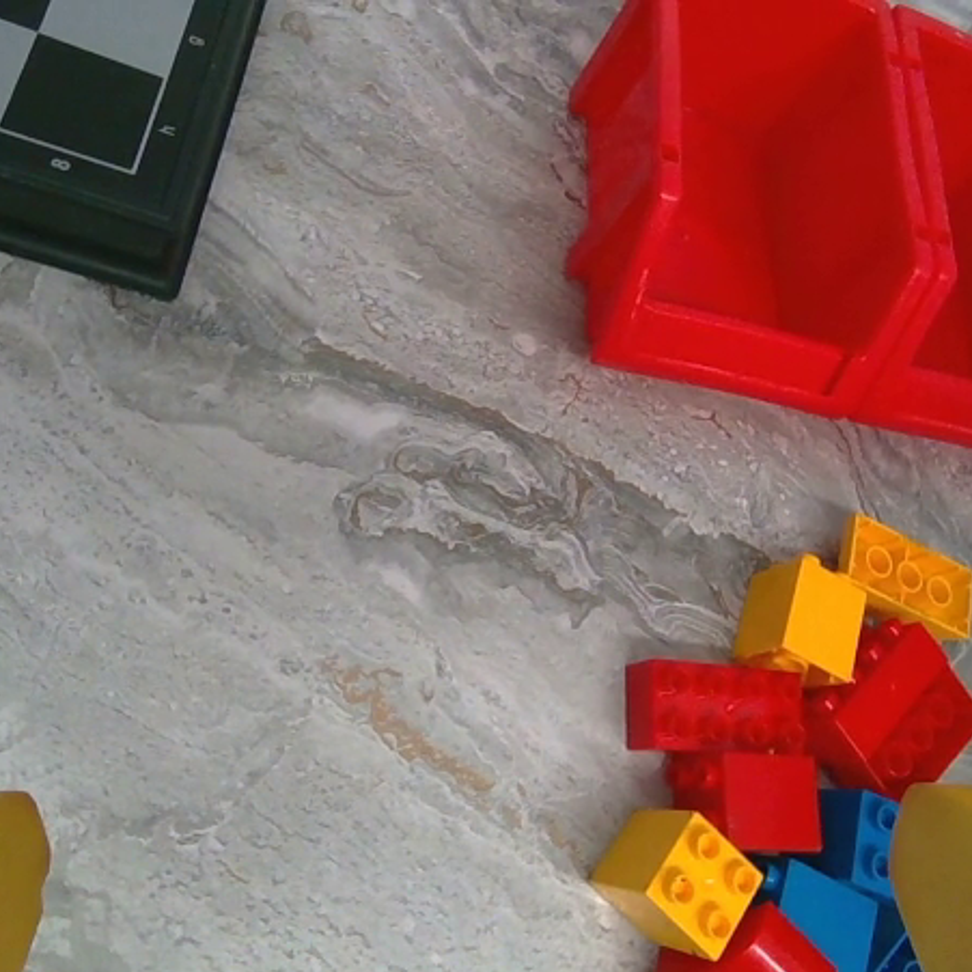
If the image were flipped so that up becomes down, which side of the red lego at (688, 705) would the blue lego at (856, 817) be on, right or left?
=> Right.
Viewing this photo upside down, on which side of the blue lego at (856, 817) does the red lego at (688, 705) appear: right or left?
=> Right.
